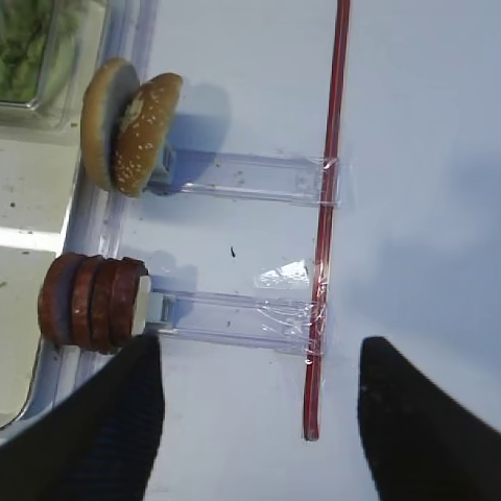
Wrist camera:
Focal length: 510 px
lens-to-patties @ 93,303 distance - 32.8 cm.
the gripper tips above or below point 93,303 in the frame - Below.
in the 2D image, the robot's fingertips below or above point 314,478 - Above.
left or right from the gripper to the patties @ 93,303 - Left.
